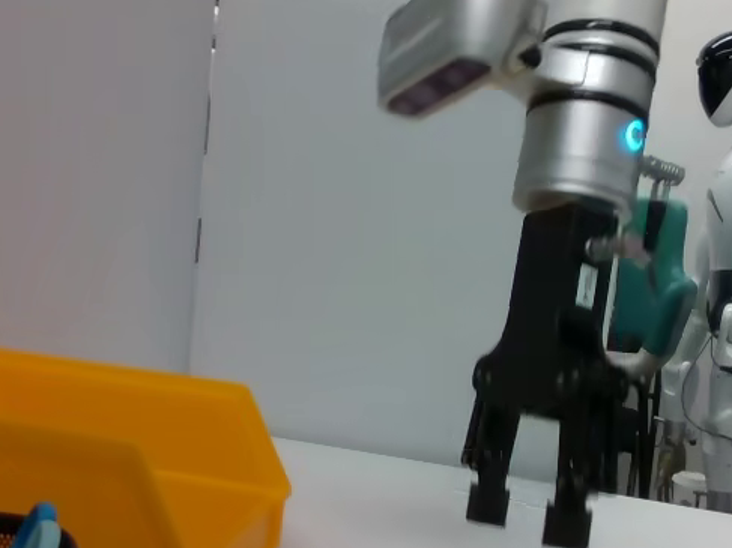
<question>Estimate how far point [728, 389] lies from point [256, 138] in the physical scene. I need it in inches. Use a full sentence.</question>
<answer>Point [728, 389] lies at a distance from point [256, 138] of about 50.7in.</answer>
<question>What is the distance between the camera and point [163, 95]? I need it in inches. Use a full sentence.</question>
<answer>Point [163, 95] is at a depth of 31.8in.</answer>
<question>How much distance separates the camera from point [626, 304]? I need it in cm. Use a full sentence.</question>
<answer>Looking through the camera, point [626, 304] is about 170.1cm away.</answer>
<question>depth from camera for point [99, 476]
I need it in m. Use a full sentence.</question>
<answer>From the viewpoint of this photo, point [99, 476] is 0.443m away.</answer>
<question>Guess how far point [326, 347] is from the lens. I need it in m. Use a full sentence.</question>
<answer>The depth of point [326, 347] is 0.884m.</answer>
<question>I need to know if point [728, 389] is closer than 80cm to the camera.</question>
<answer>No</answer>
